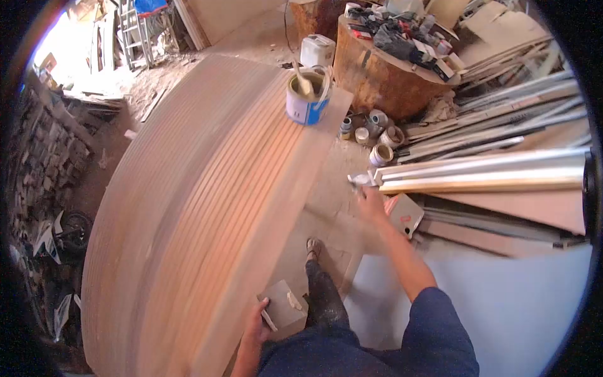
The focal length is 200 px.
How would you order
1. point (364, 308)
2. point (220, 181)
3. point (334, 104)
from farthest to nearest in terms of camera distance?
point (364, 308)
point (334, 104)
point (220, 181)

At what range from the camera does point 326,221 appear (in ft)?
4.562

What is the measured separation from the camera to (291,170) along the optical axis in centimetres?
66.3

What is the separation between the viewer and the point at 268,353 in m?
0.351

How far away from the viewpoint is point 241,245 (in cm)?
57.0

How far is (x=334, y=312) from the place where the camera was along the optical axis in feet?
1.850

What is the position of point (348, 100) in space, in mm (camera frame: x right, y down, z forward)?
(202, -383, 768)

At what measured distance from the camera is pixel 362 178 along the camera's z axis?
1.439 metres

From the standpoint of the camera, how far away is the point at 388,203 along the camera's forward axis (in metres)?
1.231

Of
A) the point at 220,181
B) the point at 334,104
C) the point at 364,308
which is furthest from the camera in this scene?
the point at 364,308

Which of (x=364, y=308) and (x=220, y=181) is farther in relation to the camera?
(x=364, y=308)

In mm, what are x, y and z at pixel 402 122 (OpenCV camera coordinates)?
(791, -520, 1314)

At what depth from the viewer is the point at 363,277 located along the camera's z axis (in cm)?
109.8

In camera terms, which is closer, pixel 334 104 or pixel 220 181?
pixel 220 181

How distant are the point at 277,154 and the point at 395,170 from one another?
3.500 feet

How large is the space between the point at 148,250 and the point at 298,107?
744 mm

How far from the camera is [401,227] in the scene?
1.132 metres

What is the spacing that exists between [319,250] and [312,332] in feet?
2.490

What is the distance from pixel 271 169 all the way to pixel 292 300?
16.54 inches

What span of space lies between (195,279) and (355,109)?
1.505 metres

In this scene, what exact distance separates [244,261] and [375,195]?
43.9 centimetres

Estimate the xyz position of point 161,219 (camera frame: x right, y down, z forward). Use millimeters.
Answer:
(-504, 107, 560)
